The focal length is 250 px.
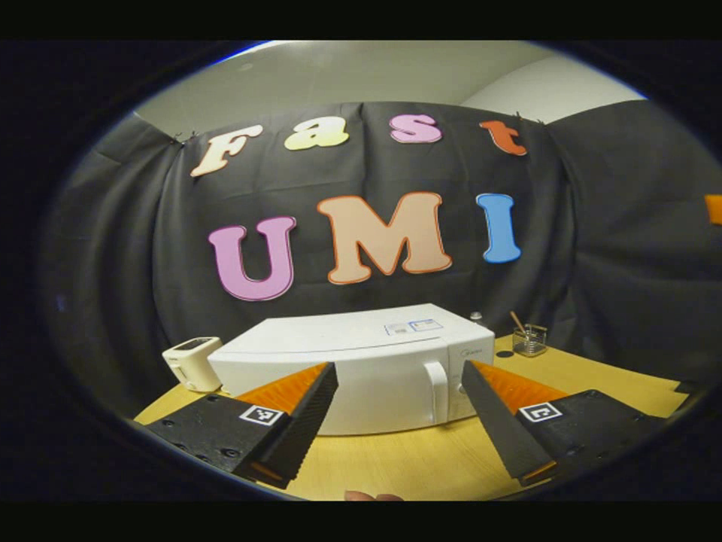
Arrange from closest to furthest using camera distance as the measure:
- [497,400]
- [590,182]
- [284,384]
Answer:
1. [497,400]
2. [284,384]
3. [590,182]

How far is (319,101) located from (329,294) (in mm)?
703

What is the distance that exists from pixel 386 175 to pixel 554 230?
0.544 m

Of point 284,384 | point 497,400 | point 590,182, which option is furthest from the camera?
point 590,182

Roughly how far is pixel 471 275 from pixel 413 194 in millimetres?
306

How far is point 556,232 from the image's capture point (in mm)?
553

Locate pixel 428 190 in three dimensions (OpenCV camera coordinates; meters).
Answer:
(0.178, -0.252, 0.607)

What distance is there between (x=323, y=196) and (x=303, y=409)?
24.06 inches

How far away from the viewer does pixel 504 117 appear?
56.0 centimetres

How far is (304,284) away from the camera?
642 millimetres

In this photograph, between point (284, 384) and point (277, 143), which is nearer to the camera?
point (284, 384)

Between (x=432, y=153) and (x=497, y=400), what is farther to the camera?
(x=432, y=153)

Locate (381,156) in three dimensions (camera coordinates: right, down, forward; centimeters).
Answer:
(4.6, -36.5, 60.1)

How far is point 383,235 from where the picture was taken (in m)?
0.621

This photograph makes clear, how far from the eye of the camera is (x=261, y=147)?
0.598 m

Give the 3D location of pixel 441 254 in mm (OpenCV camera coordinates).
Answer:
(218, -51, 623)

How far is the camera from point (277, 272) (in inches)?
25.00

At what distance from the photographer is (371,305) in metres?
0.647

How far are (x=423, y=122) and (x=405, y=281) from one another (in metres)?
0.555

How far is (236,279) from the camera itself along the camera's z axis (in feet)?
2.098

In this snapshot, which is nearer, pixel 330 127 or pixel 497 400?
pixel 497 400

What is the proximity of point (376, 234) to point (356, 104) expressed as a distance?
1.584 ft

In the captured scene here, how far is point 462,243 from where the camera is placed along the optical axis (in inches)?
24.52
